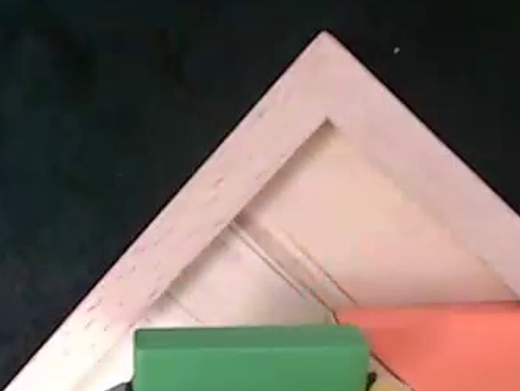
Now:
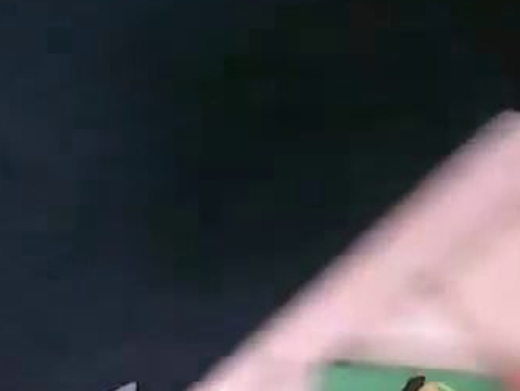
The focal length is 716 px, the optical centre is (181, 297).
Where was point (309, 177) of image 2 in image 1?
[106, 134]
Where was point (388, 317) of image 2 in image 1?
[210, 269]
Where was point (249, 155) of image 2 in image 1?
[40, 119]
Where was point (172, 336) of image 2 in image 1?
[1, 317]
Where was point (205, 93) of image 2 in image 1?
out of view
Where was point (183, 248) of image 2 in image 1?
out of view
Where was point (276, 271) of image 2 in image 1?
[91, 237]
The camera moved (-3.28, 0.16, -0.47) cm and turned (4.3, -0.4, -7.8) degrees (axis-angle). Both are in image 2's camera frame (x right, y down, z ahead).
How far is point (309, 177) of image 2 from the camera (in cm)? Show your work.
Same point in image 1: (106, 134)
Lens distortion: small
Without the rotation = (106, 134) rotated by (-4.3, 0.4, 7.8) degrees = (131, 181)
Disparity in x = 131 − 309 = -178 px
Pixels from centre = 131 − 181 = -50 px
Depth = (focal length × move right − pixels from centre × move ahead) ÷ disparity = (716 × (-3.28) − (-50) × (-0.47)) ÷ (-178) = (-2348.48 − 23.5) ÷ (-178) = -2371.98 ÷ (-178) = 13.3 cm
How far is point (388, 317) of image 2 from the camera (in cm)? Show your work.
Same point in image 1: (210, 269)
Lens distortion: small
Without the rotation = (210, 269) rotated by (-4.3, 0.4, 7.8) degrees = (215, 327)
Disparity in x = 215 − 388 = -173 px
Pixels from centre = 215 − 181 = 34 px
Depth = (focal length × move right − pixels from centre × move ahead) ÷ disparity = (716 × (-3.28) − 34 × (-0.47)) ÷ (-173) = (-2348.48 − (-15.98)) ÷ (-173) = -2332.5 ÷ (-173) = 13.5 cm
